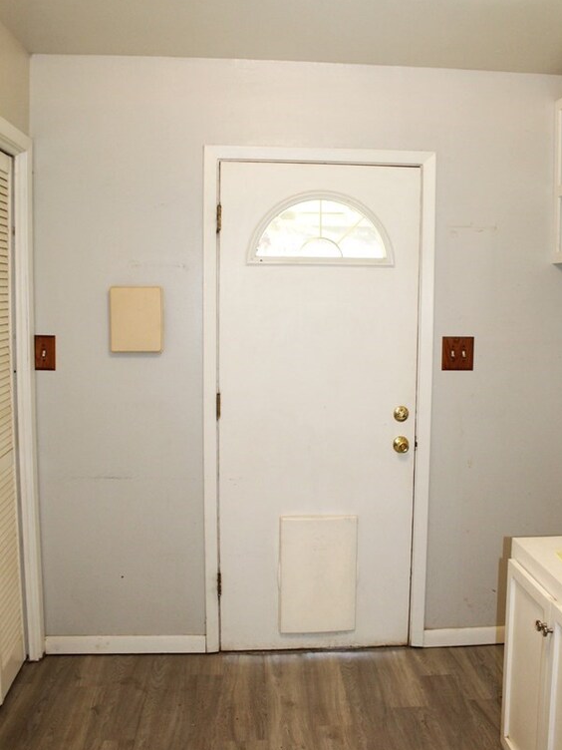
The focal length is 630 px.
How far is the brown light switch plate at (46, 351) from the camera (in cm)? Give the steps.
Edge pixels: (44, 335), (44, 371)
True size ≈ 14.6 cm
Size in the image = 371 - 335 = 36 px
Depth = focal length × true size / size in the image = 630 × 14.6 / 36 = 255.5 cm
